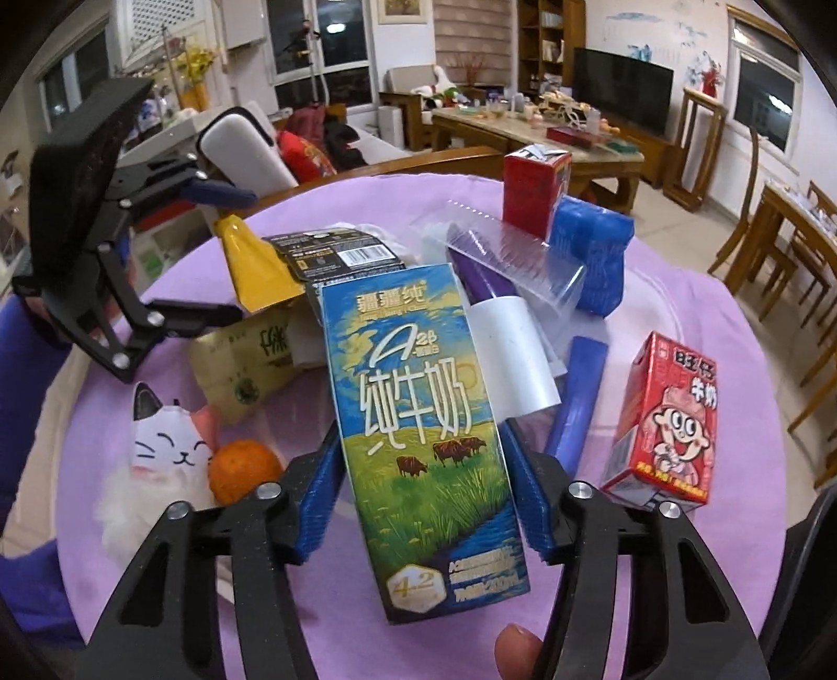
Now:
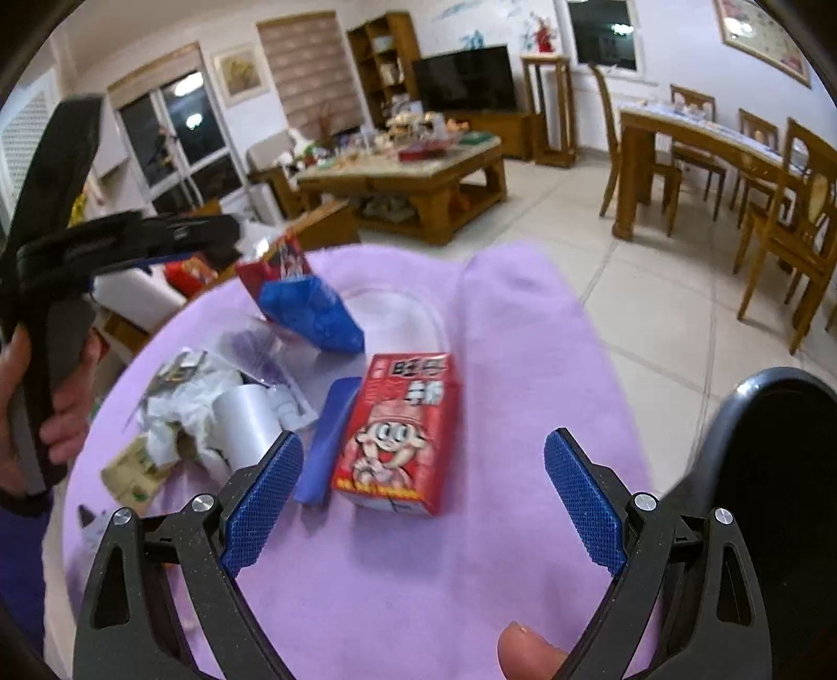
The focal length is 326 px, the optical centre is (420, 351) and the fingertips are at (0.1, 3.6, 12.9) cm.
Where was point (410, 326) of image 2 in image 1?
[652, 314]
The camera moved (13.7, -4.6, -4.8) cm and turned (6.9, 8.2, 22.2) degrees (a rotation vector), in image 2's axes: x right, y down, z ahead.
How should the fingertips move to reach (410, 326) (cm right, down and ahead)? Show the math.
Same point in image 1: (652, 314)
Lens distortion: too large to triangulate
Depth ≈ 28.0 cm
Right of the camera = (x - centre x) × depth / focal length = (410 - 420) × 28.0 / 326 = -0.9 cm
Down from the camera = (y - centre y) × depth / focal length = (326 - 351) × 28.0 / 326 = -2.1 cm
Offset = (right, down, depth) - fingertips = (-0.9, -2.1, 28.0) - (0.1, 3.6, 12.9) = (-1.0, -5.7, 15.1) cm
Between the fingers? no
